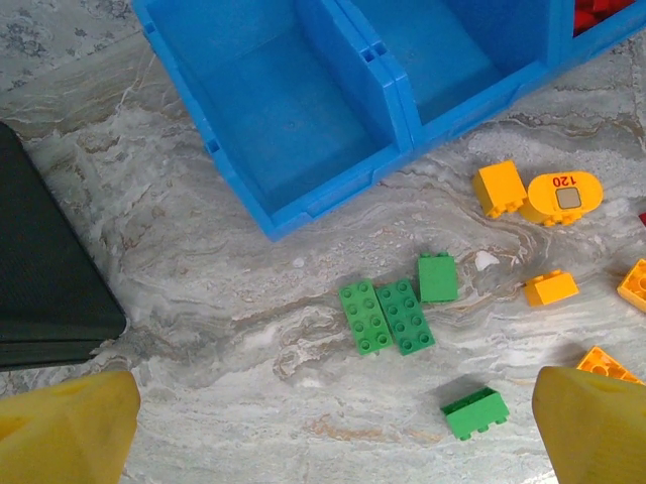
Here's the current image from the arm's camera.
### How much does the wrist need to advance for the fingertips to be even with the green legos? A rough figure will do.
23 cm

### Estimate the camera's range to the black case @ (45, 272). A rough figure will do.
33 cm

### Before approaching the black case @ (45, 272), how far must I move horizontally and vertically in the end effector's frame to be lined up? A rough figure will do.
24 cm to the left, 9 cm down

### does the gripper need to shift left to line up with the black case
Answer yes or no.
Yes

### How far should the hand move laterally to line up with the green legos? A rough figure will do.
5 cm to the right

